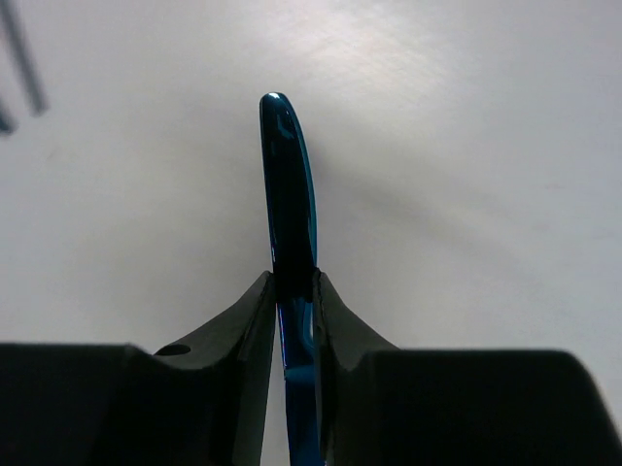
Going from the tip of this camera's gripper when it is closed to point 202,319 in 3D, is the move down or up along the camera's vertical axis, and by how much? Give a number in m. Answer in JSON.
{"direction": "down", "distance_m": 0.033}

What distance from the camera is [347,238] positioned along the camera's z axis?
213mm

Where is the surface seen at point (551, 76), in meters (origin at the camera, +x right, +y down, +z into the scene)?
(0.118, -0.080, 0.184)

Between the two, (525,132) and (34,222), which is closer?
(525,132)

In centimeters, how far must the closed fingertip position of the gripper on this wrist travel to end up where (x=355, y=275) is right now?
7.8

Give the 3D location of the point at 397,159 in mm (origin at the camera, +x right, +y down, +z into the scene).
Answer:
(45, -41, 199)

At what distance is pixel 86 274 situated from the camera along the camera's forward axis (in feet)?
0.735

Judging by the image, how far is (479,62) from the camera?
0.600ft

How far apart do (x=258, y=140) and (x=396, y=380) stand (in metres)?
0.180

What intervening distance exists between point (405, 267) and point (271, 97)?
13.3cm

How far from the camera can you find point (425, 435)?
2.9 centimetres

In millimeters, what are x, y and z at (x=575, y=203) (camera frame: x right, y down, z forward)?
(143, -19, 204)

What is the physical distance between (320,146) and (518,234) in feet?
0.395

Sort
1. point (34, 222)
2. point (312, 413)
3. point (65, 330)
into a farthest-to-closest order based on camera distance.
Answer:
point (65, 330), point (34, 222), point (312, 413)

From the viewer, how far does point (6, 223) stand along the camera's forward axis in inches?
8.46

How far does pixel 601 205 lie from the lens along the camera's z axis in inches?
8.02

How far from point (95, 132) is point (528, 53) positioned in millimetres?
221

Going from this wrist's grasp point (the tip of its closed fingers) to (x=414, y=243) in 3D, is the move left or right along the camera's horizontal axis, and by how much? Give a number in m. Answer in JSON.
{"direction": "right", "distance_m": 0.064}

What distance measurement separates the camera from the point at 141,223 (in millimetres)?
213

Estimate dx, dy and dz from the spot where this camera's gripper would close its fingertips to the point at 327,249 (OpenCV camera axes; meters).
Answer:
(0.015, -0.011, 0.066)

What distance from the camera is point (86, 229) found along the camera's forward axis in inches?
8.46

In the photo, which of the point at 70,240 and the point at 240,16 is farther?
the point at 70,240

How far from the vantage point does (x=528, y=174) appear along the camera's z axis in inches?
7.85

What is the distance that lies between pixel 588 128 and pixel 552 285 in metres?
0.088

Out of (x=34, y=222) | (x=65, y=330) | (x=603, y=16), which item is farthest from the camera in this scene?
(x=65, y=330)

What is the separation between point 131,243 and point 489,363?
219mm
